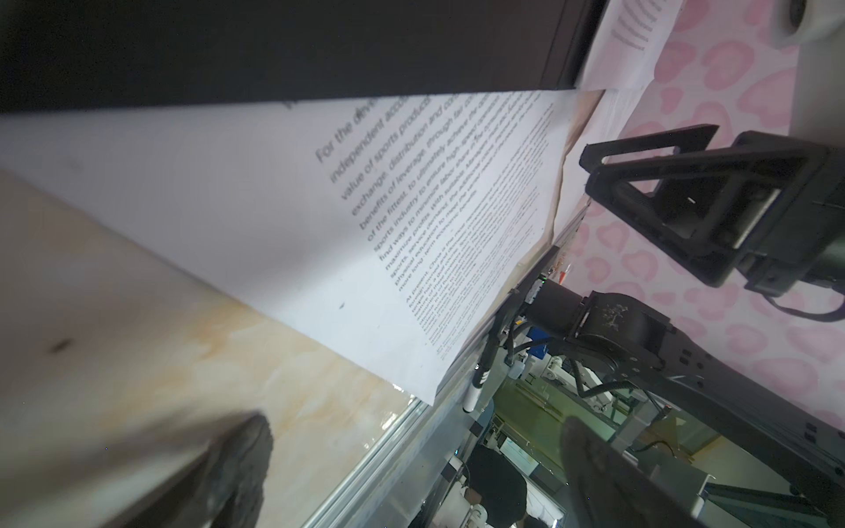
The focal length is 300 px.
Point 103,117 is 0 cm above the work surface.
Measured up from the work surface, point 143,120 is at 0 cm.
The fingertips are 4 cm off the work surface.
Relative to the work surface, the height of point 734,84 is 9 cm.
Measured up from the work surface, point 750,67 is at 9 cm.
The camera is 6 cm above the work surface.
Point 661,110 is 2 cm above the work surface.
